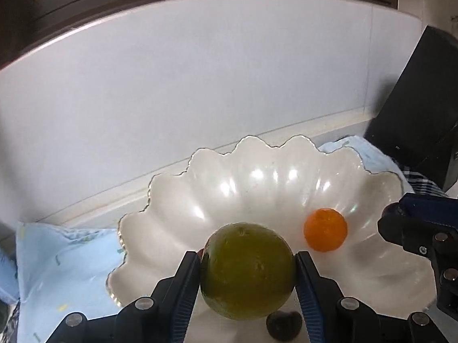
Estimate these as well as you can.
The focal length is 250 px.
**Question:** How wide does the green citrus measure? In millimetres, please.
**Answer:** 40 millimeters

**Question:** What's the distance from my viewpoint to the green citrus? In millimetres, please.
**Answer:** 93 millimeters

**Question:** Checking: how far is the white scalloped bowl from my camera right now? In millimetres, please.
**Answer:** 264 millimeters

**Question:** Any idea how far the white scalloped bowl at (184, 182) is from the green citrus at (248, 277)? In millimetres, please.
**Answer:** 190 millimeters

